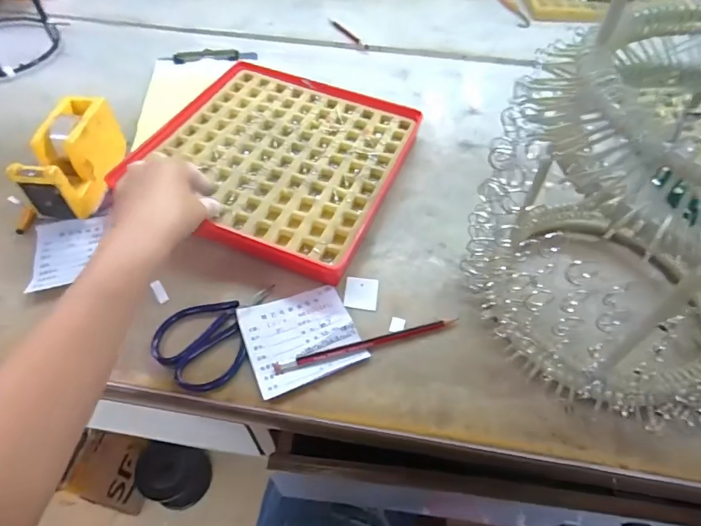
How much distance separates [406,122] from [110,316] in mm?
402

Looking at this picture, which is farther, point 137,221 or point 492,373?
point 492,373

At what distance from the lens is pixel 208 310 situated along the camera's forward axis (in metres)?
0.411

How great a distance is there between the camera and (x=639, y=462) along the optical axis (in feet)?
1.159

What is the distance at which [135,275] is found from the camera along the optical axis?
0.329 m

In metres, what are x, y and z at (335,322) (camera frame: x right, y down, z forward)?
(-0.014, 0.054, 0.409)

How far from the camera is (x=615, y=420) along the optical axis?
0.350 m

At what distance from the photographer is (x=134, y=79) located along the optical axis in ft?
2.174

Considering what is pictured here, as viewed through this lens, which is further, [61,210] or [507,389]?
[61,210]

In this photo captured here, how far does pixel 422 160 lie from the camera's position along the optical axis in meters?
0.544

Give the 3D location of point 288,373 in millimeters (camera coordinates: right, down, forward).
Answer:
(-53, 94, 379)

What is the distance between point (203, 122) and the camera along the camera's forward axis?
0.547 m

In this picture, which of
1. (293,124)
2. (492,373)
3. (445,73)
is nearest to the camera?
(492,373)

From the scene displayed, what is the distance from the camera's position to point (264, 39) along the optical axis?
28.30 inches

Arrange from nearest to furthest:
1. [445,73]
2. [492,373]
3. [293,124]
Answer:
[492,373] → [293,124] → [445,73]

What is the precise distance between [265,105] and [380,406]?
15.90 inches

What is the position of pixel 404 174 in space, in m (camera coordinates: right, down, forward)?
(0.064, -0.105, 0.529)

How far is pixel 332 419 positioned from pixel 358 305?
0.108 m

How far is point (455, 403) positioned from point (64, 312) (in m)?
0.297

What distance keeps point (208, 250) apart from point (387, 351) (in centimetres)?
21.8

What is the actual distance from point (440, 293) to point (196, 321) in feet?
0.759

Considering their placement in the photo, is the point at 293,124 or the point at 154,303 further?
the point at 293,124

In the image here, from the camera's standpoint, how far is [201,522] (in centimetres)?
105.1
